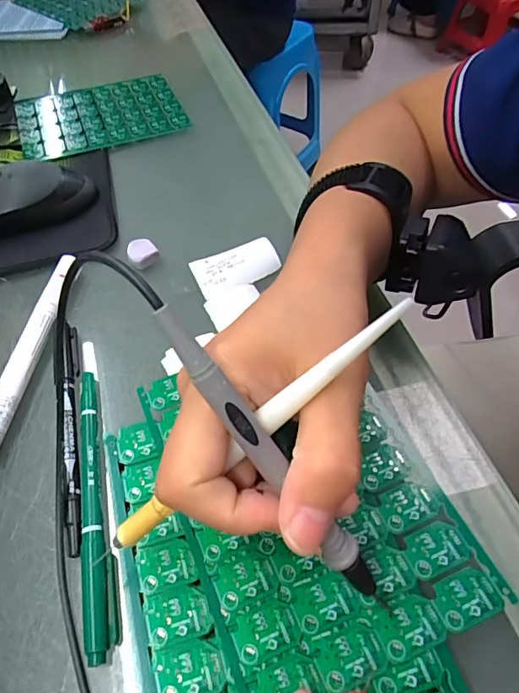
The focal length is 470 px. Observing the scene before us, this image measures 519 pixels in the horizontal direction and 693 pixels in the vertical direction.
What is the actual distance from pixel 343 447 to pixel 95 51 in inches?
23.71

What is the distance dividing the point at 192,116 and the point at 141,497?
357 mm

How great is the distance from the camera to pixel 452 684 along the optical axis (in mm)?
183

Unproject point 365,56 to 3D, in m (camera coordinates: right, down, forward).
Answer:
(0.408, -1.143, 1.876)

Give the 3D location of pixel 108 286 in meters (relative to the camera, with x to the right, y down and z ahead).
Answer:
(-0.106, -0.042, 0.320)

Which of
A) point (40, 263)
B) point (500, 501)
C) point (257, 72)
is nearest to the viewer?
point (500, 501)

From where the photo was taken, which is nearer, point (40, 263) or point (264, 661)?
point (264, 661)

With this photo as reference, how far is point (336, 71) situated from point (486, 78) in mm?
1886

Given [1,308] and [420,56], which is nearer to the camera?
[1,308]

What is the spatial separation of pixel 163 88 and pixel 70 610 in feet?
1.511

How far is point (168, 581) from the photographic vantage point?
0.655ft

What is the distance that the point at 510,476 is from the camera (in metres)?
0.501

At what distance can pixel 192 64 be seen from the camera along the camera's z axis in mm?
516

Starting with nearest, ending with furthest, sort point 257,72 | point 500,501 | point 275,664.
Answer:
point 275,664
point 500,501
point 257,72

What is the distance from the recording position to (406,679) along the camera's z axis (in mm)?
183

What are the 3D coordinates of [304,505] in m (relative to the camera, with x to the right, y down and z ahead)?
(0.013, 0.049, 0.151)

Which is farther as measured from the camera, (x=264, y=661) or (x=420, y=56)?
(x=420, y=56)

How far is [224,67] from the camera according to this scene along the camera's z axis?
1.579 ft

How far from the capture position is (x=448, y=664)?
0.187 m

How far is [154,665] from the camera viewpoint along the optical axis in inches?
7.25

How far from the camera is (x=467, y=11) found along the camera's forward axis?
6.289 feet

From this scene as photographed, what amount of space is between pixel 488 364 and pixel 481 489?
0.929 ft

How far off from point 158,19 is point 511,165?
492mm
